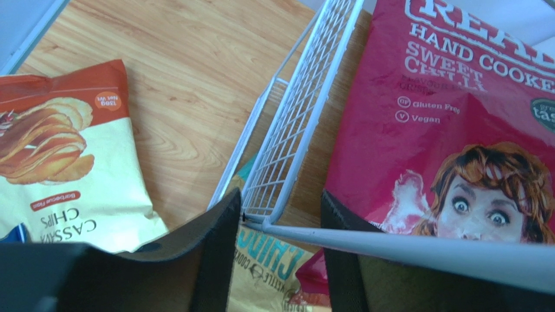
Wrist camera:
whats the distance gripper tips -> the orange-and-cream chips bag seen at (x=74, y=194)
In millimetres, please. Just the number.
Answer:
250
